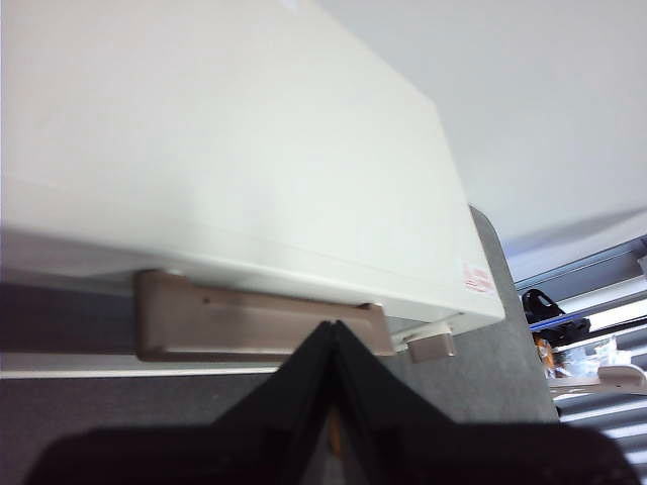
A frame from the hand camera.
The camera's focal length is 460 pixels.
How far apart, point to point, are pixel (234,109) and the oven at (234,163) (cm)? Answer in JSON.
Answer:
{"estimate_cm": 3.0}
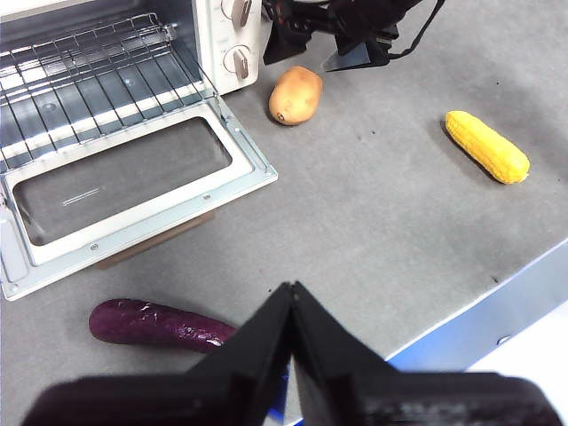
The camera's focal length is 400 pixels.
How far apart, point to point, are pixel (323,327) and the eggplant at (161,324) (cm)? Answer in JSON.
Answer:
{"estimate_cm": 32.9}
